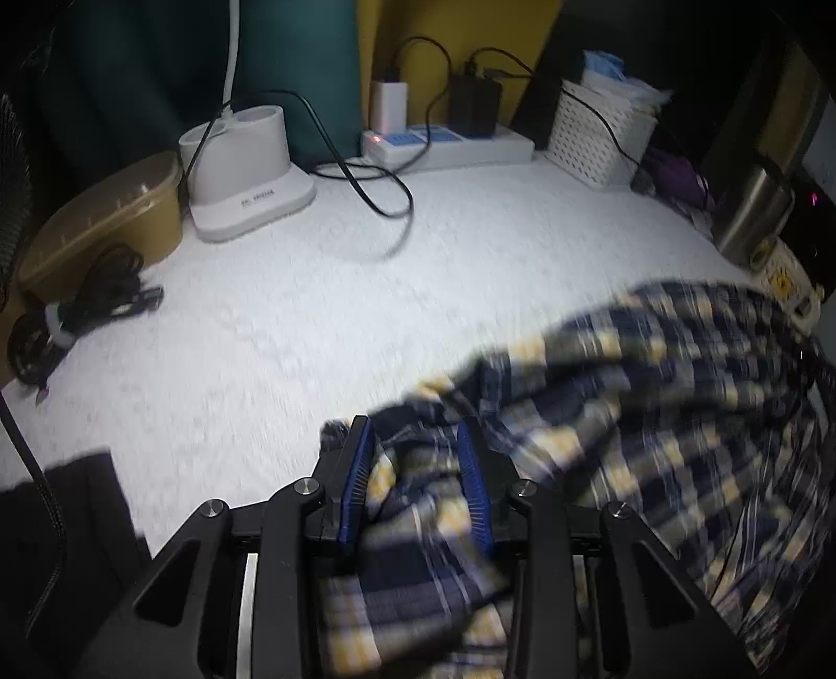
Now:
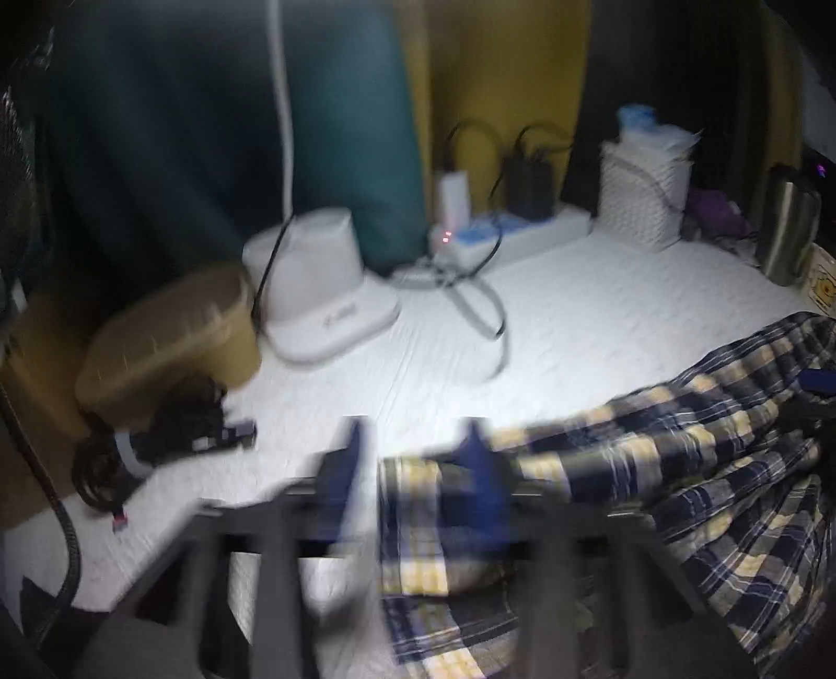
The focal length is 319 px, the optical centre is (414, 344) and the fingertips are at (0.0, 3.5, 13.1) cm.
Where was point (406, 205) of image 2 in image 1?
[340, 107]
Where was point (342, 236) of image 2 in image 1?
[272, 126]
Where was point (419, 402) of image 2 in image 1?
[308, 273]
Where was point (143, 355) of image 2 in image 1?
[78, 233]
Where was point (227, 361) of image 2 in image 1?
[148, 233]
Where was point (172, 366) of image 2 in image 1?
[98, 237]
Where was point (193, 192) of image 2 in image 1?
[146, 89]
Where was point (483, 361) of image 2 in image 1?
[377, 244]
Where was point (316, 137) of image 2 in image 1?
[261, 40]
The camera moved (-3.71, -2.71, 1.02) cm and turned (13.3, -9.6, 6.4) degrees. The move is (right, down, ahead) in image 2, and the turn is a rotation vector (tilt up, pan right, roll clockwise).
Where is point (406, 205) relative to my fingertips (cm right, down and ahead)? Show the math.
Match in image 1: (340, 107)
Lens distortion: too large to triangulate
Depth ≈ 26.3 cm
Right of the camera ≈ -0.7 cm
Down from the camera ≈ -12.2 cm
From the fingertips = (right, down, depth) - fingertips = (-0.7, -12.2, 26.3) - (0.0, 3.5, 13.1) = (-0.7, -15.7, 13.2) cm
Between the fingers? no
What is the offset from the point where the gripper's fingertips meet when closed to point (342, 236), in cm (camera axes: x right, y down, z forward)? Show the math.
Match in image 1: (272, 126)
Lens distortion: too large to triangulate
Depth ≈ 23.6 cm
Right of the camera ≈ -5.7 cm
Down from the camera ≈ -8.5 cm
From the fingertips = (right, down, depth) - fingertips = (-5.7, -8.5, 23.6) - (0.0, 3.5, 13.1) = (-5.7, -12.0, 10.5) cm
Between the fingers? no
